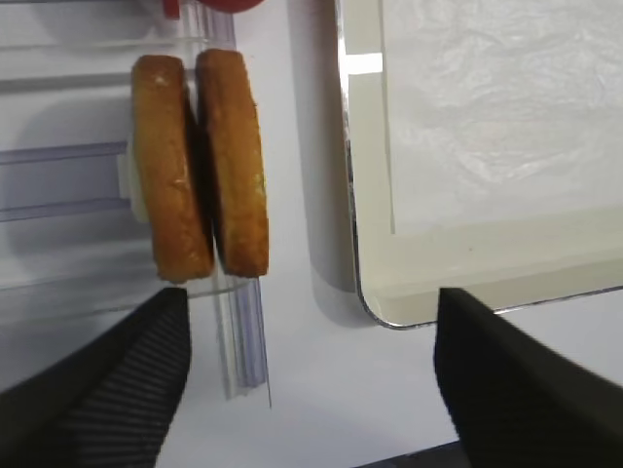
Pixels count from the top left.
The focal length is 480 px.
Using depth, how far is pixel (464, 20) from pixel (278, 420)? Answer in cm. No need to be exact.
27 cm
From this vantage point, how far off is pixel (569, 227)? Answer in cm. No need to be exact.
32 cm
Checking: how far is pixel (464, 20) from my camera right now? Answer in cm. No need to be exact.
29 cm
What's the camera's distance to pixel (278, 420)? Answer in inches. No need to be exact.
12 in
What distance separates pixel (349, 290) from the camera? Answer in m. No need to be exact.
0.29 m
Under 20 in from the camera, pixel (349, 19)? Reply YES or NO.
YES
